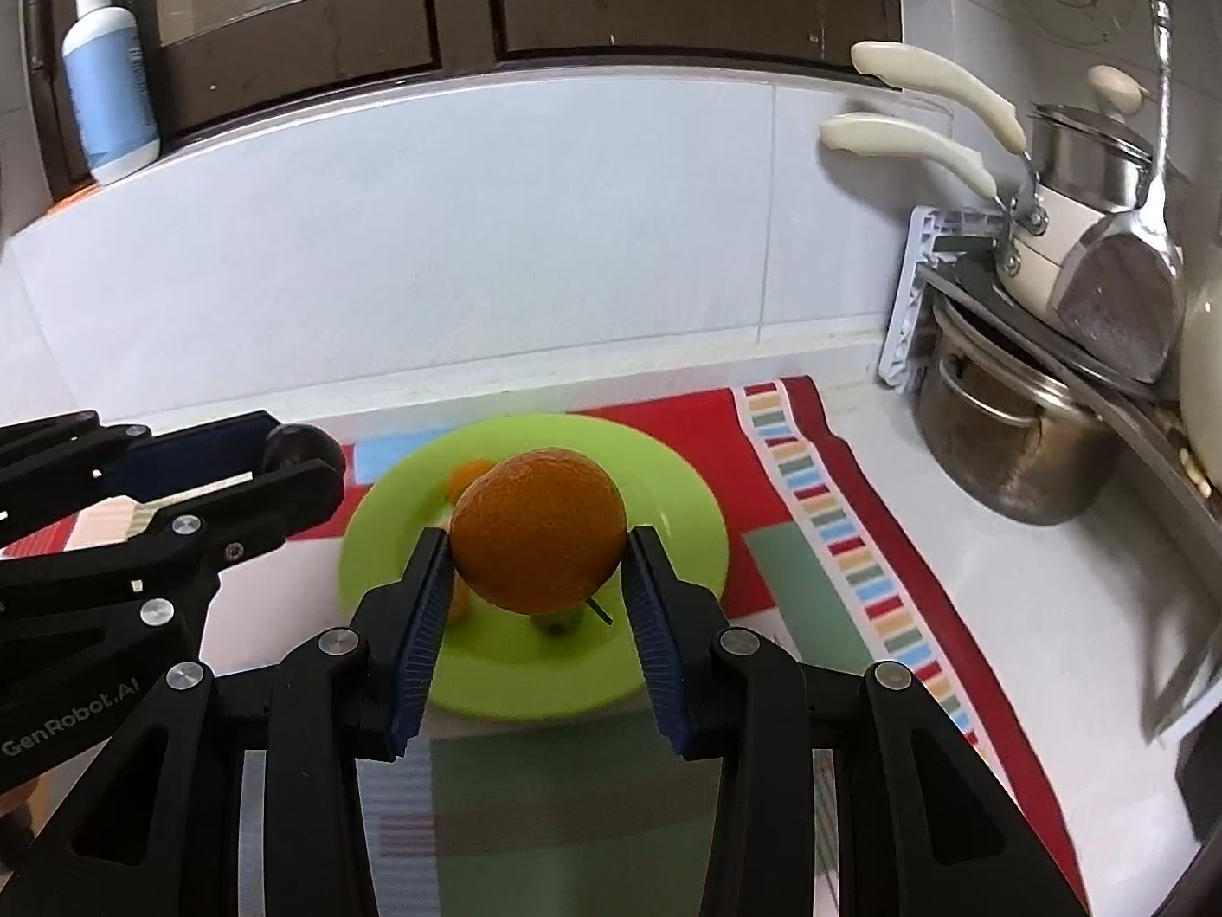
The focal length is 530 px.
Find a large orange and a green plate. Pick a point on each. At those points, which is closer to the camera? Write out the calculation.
Large orange: at (537, 534), depth ≈ 9.9 cm
Green plate: at (503, 671), depth ≈ 22.7 cm
Comparison: 9.9 < 22.7
Closer to the camera: large orange
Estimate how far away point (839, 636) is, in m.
0.227
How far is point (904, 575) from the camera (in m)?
0.247
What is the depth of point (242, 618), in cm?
26.6
